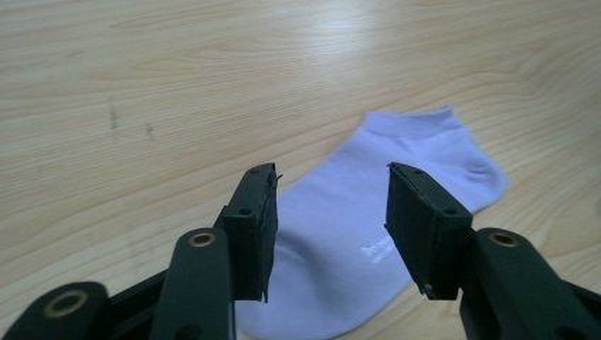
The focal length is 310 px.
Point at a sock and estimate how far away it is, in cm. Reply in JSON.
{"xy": [339, 274], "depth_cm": 15.0}
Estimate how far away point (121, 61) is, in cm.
22.9
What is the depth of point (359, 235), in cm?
16.7
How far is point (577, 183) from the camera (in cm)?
20.3
